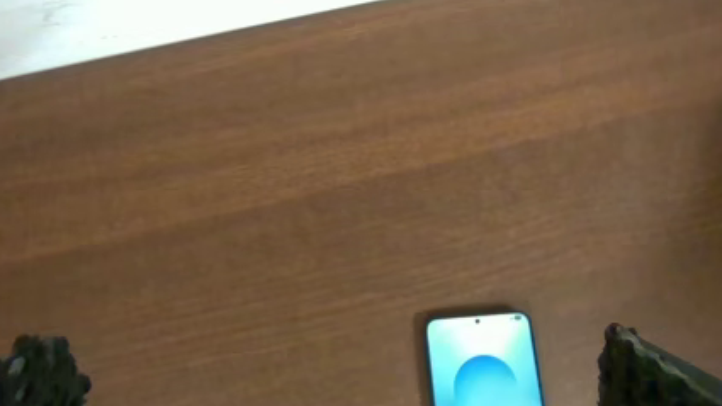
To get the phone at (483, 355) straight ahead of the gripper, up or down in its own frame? It's down in the gripper's frame.
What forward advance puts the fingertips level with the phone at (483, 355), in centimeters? I'd say 21.4 cm.
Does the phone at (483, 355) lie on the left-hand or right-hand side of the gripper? Going by the photo, right.
